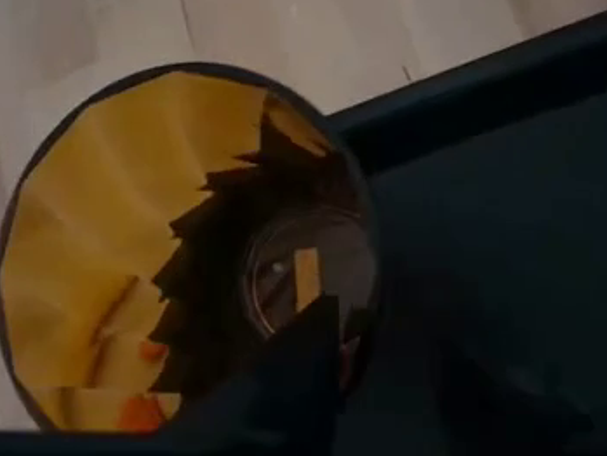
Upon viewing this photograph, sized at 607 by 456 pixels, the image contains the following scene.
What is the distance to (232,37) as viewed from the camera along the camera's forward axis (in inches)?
9.87

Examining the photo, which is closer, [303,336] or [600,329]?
[303,336]

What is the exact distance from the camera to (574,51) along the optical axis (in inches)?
7.26

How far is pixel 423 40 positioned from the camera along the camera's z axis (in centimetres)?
22.3

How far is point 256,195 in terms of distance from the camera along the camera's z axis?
134 mm

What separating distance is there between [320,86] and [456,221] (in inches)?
3.15

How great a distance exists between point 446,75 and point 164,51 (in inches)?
5.24

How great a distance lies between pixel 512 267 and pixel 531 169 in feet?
0.120

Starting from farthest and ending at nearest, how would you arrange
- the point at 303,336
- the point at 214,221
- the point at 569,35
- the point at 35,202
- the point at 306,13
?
the point at 306,13
the point at 569,35
the point at 214,221
the point at 35,202
the point at 303,336

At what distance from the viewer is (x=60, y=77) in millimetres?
279

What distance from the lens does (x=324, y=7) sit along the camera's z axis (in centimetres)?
23.8

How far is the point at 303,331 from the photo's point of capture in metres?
0.088

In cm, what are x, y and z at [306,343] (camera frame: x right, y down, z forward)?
(0.1, 1.7, 8.3)

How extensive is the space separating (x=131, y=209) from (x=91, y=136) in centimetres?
1.8

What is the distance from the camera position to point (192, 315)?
13.5 centimetres

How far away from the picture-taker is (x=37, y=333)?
0.114 meters

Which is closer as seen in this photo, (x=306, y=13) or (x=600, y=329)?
(x=600, y=329)

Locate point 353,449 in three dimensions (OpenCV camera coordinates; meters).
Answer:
(0.019, 0.083, 0.210)

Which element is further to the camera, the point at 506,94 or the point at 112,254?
the point at 506,94

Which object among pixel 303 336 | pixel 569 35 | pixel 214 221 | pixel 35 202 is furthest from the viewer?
pixel 569 35

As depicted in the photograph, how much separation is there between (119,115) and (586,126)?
0.162 m

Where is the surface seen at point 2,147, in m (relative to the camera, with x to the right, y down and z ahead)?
(-0.147, -0.039, 0.285)
